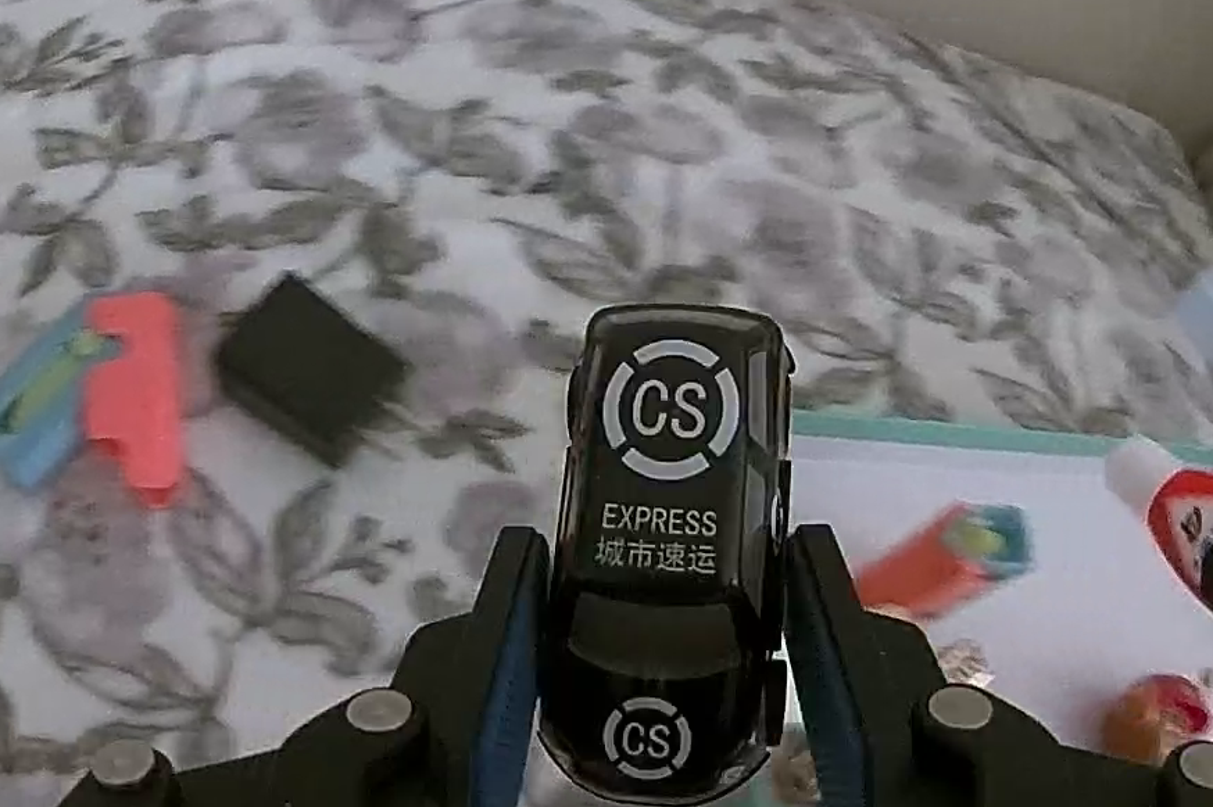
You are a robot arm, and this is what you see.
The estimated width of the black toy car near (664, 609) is 2.7 cm.
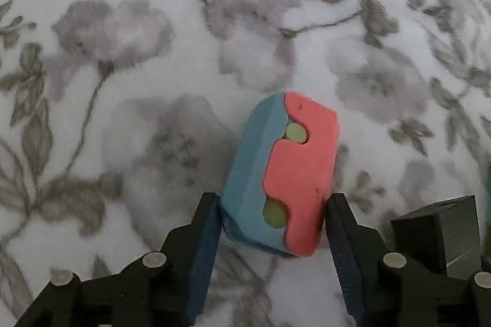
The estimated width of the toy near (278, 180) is 3.8 cm.
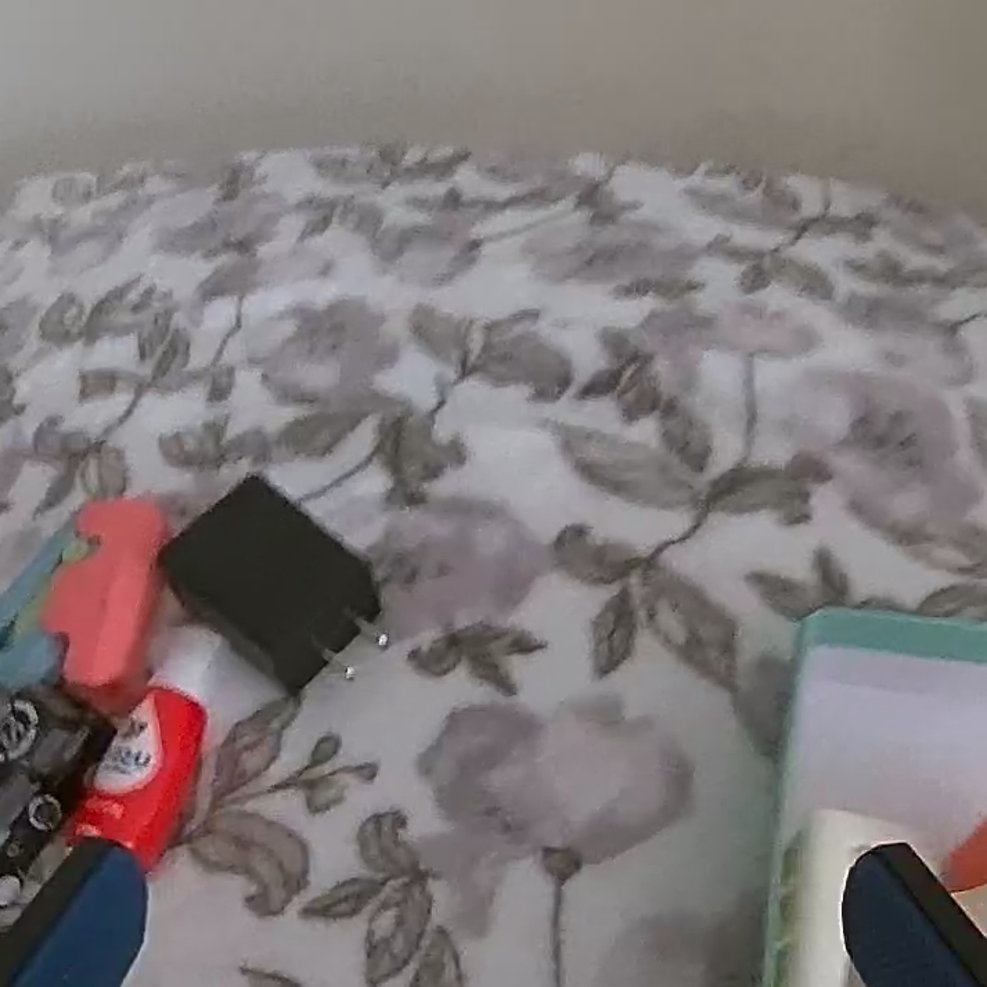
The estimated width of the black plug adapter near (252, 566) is 3.9 cm.
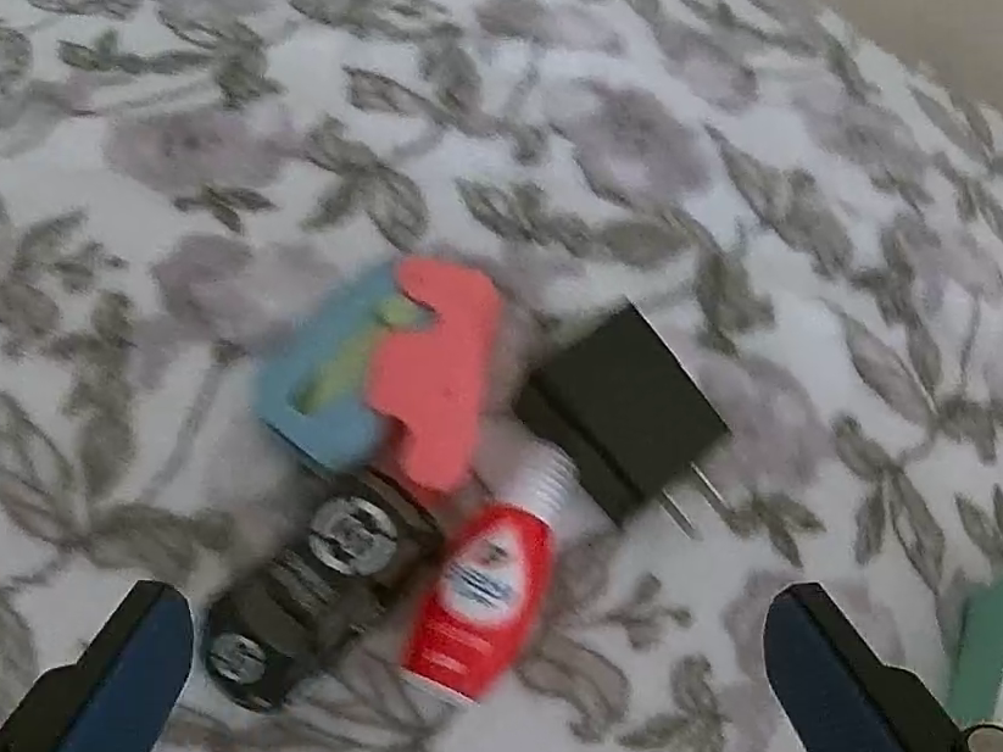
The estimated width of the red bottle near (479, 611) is 2.6 cm.
